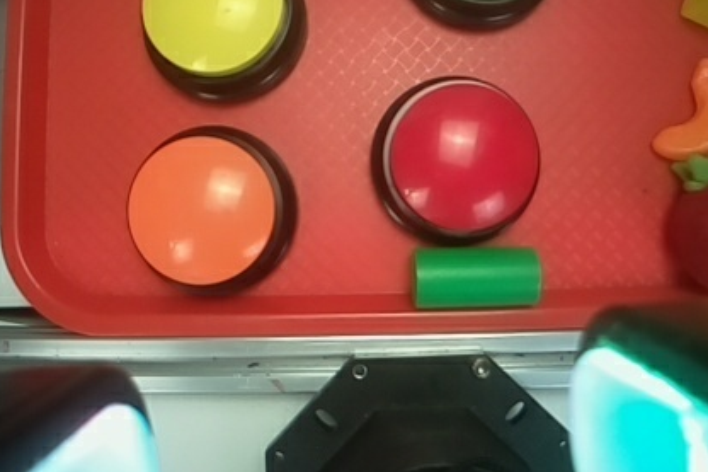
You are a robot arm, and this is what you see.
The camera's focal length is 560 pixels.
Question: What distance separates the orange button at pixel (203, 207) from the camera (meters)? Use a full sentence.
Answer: From the viewpoint of this photo, the orange button at pixel (203, 207) is 0.261 m away.

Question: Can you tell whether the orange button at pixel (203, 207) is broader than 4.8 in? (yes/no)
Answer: No.

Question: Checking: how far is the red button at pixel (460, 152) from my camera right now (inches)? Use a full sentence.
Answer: The depth of the red button at pixel (460, 152) is 10.3 in.

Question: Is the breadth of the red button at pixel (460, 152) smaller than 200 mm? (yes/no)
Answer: Yes.

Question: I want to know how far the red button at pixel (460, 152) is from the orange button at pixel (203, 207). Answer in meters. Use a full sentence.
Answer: Going straight from the red button at pixel (460, 152) to the orange button at pixel (203, 207) covers 0.122 m.

